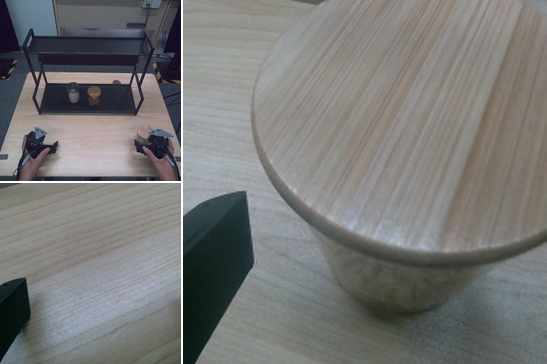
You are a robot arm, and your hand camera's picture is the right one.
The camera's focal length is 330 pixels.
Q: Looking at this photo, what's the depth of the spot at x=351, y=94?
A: Around 61 mm
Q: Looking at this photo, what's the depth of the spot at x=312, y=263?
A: Around 134 mm
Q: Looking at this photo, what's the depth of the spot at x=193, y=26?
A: Around 201 mm
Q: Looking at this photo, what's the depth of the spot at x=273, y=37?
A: Around 195 mm
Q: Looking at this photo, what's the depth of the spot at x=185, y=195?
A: Around 149 mm
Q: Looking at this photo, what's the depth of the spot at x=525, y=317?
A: Around 122 mm
